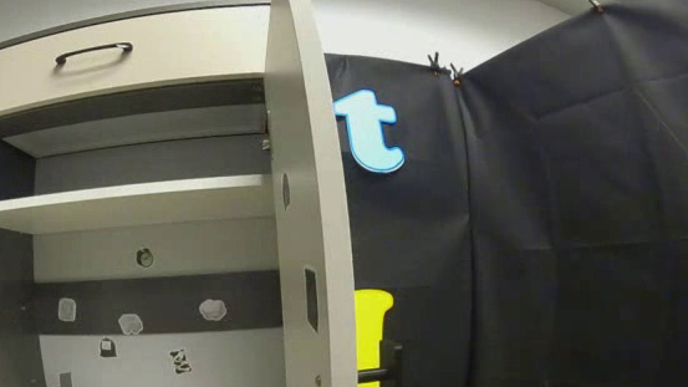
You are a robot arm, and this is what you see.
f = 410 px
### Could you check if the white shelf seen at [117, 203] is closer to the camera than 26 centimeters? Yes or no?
no

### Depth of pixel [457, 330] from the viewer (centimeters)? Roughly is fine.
113 centimeters

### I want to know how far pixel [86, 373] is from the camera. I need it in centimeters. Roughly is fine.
61 centimeters

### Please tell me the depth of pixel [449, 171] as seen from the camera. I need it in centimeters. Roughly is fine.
127 centimeters

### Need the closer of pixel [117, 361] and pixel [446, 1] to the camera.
pixel [117, 361]

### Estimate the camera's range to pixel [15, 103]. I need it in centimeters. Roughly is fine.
41 centimeters

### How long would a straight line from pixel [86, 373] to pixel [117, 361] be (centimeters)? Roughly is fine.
8 centimeters

